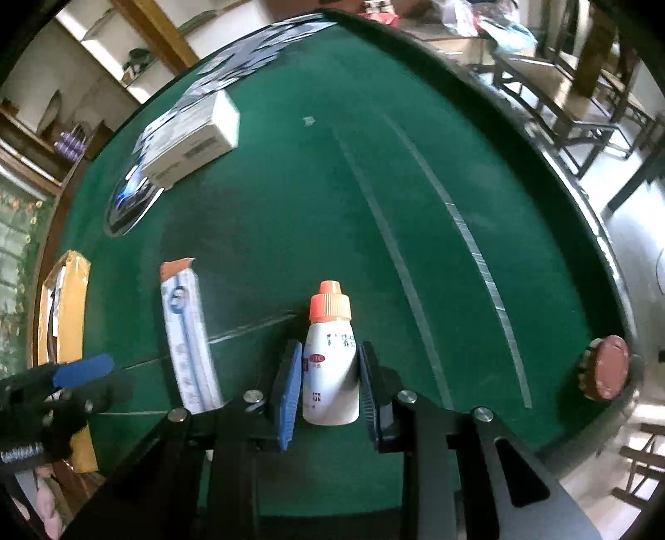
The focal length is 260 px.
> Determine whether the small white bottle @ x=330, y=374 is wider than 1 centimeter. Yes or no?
yes
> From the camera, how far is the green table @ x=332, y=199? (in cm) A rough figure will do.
17
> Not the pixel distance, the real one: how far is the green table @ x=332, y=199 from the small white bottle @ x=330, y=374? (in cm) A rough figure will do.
11
